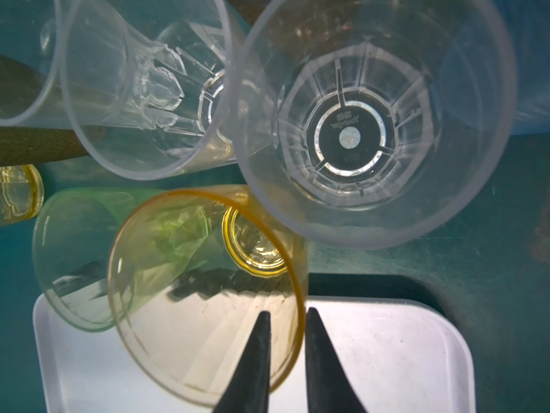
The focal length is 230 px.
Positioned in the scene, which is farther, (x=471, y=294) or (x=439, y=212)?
(x=471, y=294)

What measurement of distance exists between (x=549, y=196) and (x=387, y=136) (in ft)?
0.308

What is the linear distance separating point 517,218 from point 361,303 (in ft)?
0.343

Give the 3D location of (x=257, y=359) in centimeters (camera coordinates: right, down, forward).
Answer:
(-0.5, 4.1, 7.1)

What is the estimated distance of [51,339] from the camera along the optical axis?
26.3cm

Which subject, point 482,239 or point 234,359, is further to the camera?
point 482,239

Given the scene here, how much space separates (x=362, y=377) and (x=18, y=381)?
0.390 metres

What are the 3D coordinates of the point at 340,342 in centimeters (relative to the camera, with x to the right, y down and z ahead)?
(4.8, 9.1, 17.2)

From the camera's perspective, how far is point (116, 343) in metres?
0.238

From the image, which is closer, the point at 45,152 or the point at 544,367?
the point at 544,367

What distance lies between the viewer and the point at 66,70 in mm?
101

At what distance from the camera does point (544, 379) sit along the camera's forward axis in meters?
0.140

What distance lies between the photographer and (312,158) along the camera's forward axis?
161 mm

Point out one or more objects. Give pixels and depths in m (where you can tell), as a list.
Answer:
- green glass (69, 250)
- orange glass (201, 314)
- tray (397, 343): 0.160 m
- clear glass (362, 125)

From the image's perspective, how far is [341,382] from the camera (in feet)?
0.207

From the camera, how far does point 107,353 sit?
0.798 ft

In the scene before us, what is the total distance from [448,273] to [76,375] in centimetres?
35.8

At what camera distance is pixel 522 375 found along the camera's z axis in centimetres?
14.3
